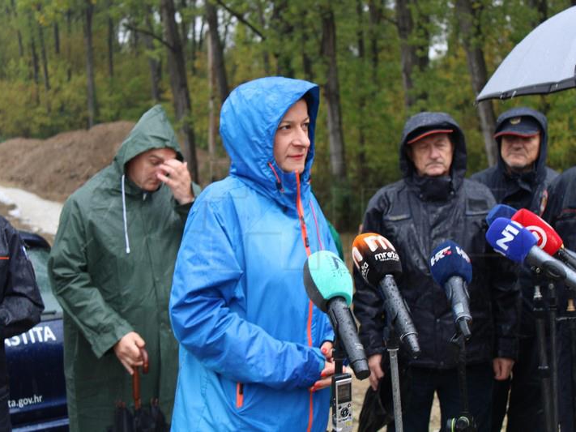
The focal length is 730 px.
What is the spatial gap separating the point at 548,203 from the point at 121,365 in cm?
272

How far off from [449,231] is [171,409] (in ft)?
5.81

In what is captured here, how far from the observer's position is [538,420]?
4.59 metres

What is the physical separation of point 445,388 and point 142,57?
15.8 m

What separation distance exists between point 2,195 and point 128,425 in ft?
26.3

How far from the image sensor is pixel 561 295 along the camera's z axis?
4.23 metres

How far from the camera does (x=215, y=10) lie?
20.4 metres

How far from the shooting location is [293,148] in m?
2.70

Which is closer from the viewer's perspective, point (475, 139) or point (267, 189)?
point (267, 189)

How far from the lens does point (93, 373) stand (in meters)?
3.97

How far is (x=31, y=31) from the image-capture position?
12386mm

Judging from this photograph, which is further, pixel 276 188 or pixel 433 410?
pixel 433 410

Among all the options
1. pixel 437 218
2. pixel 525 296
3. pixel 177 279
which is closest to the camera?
pixel 177 279

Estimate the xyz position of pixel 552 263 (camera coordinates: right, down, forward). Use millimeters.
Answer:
(926, 168, 2585)

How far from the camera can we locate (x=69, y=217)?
394 cm

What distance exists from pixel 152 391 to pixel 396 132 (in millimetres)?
19068

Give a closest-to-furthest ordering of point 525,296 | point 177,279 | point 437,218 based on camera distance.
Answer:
point 177,279
point 437,218
point 525,296

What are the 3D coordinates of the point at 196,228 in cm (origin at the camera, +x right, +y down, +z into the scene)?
(-32, 4, 254)

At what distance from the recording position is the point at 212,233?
8.18 feet

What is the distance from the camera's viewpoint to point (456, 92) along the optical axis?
17.3 m

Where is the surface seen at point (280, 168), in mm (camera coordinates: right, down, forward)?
(-27, -171, 2678)

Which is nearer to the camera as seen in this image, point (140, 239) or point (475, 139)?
point (140, 239)

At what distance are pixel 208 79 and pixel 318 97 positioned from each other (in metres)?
19.8
